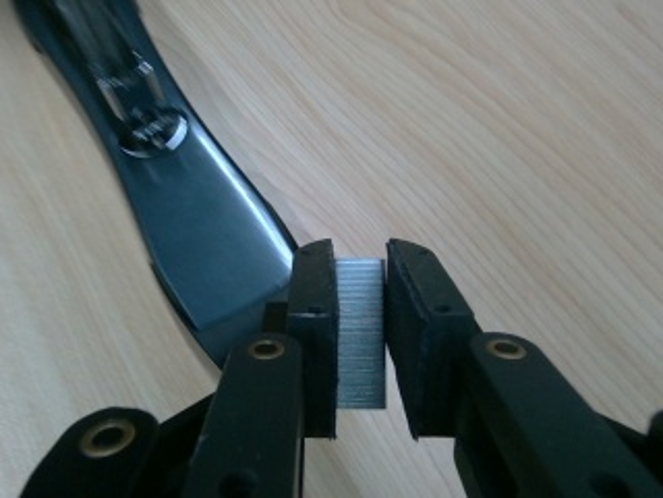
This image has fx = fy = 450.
Give me the range from the camera to the silver staple strip seen at (361, 333). [m] Roughly 0.102 m from the viewpoint.
Give me the range from the camera to pixel (13, 88). [m] Roughly 0.206 m from the viewpoint.
Give me the range from the camera to pixel (367, 133). [m] Roughly 0.206 m from the viewpoint.
Give me the range from the camera to pixel (413, 262). [m] Roughly 0.094 m from the viewpoint.
Give me the range from the camera to pixel (332, 52). [m] Roughly 0.223 m from the viewpoint.
